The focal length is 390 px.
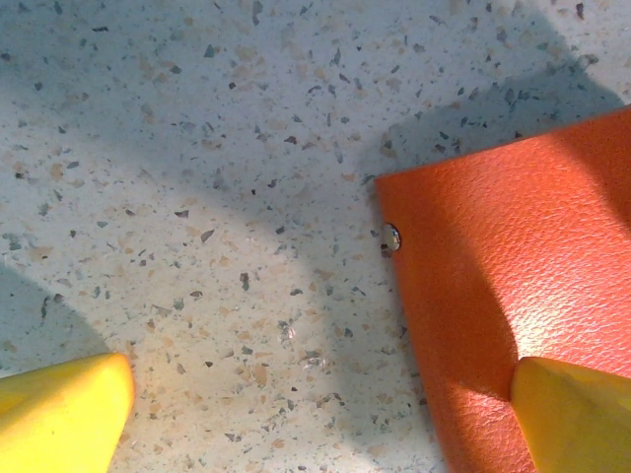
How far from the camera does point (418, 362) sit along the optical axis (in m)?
0.098

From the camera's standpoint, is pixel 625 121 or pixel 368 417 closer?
pixel 625 121

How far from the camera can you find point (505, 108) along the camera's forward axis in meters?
0.093

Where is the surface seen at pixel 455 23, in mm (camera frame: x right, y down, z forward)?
(33, -50, 90)

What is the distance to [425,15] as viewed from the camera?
0.292 ft

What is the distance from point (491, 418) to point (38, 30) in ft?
0.443

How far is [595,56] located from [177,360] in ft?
0.418

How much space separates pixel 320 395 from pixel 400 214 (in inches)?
2.01

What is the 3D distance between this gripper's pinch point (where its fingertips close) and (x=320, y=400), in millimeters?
11

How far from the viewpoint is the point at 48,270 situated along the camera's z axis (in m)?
0.090

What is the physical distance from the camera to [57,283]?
0.091m

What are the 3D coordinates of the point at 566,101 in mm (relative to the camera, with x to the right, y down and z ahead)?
(62, -34, 94)

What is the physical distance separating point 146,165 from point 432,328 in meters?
0.076

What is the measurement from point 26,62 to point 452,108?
0.098 m

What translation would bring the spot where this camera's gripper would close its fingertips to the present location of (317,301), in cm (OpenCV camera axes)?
(-0.1, -1.8, 0.3)

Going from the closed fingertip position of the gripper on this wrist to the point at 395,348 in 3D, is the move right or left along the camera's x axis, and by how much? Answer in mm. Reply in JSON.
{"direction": "right", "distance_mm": 20}

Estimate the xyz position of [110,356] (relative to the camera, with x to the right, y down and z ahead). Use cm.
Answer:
(-4.6, 2.7, 8.5)

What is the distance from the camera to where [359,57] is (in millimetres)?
89

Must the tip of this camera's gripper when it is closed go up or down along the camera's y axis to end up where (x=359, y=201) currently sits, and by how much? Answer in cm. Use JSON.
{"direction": "up", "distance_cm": 4.3}

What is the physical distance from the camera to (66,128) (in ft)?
0.283

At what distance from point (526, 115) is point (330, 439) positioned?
9.7 cm

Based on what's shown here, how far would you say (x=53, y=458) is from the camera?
0.067m

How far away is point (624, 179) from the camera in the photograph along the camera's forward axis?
83 mm
